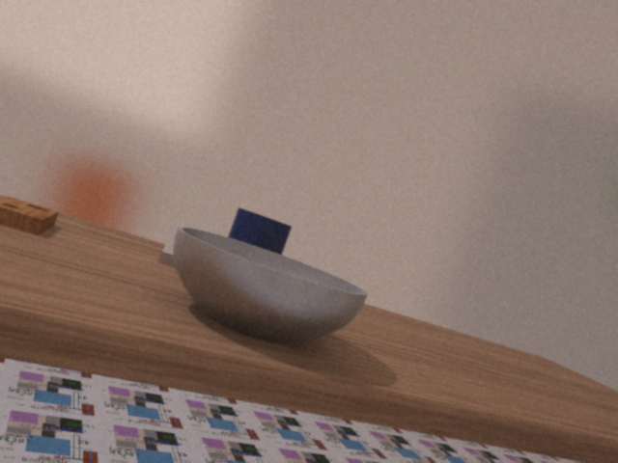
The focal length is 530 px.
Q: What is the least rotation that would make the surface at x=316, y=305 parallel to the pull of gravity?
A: 13°
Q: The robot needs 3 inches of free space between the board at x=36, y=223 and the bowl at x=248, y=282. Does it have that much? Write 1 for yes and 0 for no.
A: 1
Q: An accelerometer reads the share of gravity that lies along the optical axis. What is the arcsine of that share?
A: 0°
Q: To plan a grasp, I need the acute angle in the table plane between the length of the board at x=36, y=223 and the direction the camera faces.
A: 18°
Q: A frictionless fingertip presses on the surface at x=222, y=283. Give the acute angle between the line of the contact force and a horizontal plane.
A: 22°
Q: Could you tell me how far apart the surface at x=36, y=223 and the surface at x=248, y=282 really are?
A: 11 inches
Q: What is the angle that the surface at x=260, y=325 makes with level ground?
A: 39°
